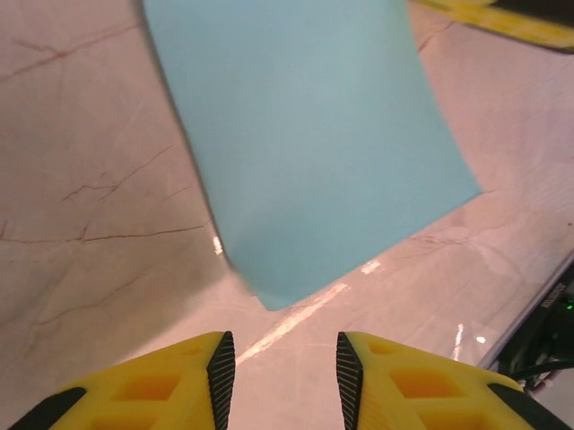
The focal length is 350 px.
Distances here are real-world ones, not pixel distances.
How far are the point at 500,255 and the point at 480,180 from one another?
0.079 m

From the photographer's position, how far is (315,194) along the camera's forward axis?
0.123 m

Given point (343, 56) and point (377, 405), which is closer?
point (377, 405)

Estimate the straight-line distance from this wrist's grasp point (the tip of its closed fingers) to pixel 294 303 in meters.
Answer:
0.038

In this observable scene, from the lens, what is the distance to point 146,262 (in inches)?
3.63

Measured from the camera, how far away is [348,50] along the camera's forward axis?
116 mm

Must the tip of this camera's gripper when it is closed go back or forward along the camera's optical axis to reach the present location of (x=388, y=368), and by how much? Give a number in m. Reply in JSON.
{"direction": "back", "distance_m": 0.024}

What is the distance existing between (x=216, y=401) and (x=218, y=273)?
0.041m

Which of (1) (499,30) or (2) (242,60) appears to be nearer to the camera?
(2) (242,60)

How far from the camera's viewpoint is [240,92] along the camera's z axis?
0.316 ft

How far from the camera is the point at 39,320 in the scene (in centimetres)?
8.0

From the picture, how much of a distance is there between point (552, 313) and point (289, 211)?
350mm

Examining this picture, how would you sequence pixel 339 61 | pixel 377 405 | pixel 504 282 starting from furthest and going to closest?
1. pixel 504 282
2. pixel 339 61
3. pixel 377 405

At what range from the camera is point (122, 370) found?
6.9 centimetres

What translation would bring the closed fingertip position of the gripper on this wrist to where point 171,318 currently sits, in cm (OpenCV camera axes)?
(-3.2, -0.6, 0.8)

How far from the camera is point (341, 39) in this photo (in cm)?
11.3

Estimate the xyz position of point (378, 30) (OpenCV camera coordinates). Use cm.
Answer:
(3.3, -6.5, 12.1)

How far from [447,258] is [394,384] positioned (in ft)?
0.494

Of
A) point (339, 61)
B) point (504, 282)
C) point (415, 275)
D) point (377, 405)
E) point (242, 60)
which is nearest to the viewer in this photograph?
point (377, 405)

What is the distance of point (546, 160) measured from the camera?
25.3 cm

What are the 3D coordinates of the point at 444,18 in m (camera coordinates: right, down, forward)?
(0.066, -0.081, 0.142)

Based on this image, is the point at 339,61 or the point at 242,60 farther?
the point at 339,61

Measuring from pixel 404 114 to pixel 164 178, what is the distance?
100 mm

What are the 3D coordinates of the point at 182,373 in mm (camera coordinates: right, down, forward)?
(-19, 31, 68)

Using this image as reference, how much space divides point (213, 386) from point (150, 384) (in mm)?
13

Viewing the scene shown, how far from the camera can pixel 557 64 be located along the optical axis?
22.2 cm

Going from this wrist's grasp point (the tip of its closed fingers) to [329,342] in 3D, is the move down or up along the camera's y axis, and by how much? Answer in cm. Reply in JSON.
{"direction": "down", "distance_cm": 1.8}
